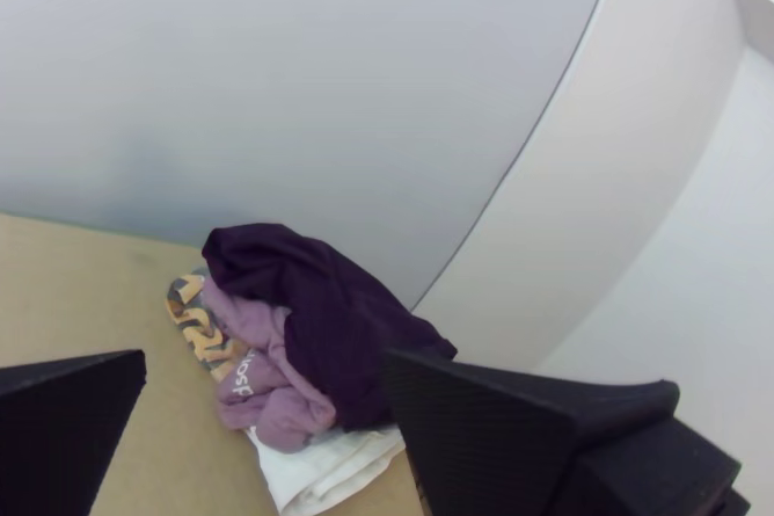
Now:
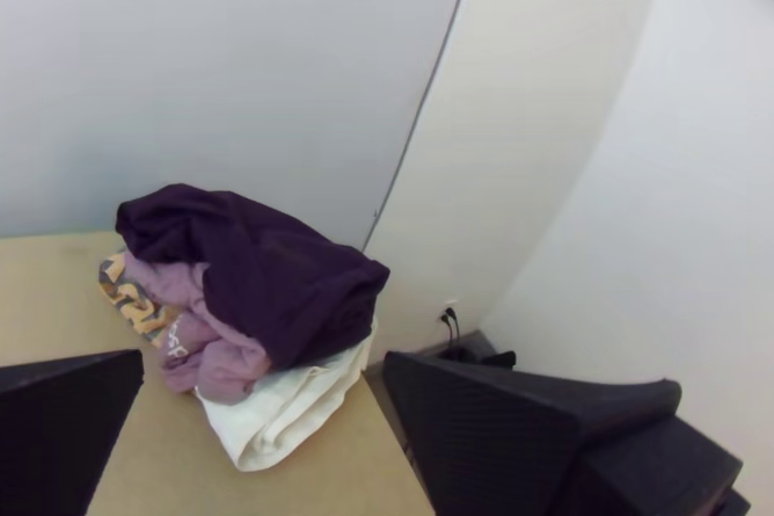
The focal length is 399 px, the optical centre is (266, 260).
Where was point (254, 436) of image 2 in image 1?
[305, 488]
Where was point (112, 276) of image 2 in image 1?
[185, 297]
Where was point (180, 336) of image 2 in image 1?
[249, 377]
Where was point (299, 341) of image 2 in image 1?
[376, 409]
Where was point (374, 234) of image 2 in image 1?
[429, 293]
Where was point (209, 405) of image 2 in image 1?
[262, 448]
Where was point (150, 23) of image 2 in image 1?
[267, 47]
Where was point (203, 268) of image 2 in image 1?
[285, 313]
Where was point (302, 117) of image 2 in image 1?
[391, 172]
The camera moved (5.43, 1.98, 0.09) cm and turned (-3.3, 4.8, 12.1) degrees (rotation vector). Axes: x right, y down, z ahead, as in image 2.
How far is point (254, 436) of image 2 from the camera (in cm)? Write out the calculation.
In image 1: (305, 488)
Lens distortion: too large to triangulate
Depth by eye ≈ 30.4 cm
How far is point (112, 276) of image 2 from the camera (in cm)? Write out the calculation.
In image 1: (185, 297)
Lens distortion: too large to triangulate
Depth by eye ≈ 41.2 cm
